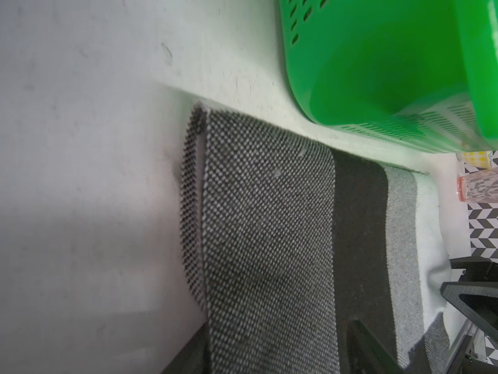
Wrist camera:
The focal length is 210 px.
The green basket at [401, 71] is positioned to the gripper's right.
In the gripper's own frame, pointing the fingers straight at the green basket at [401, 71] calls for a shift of 0.061 m to the right and 0.092 m up.
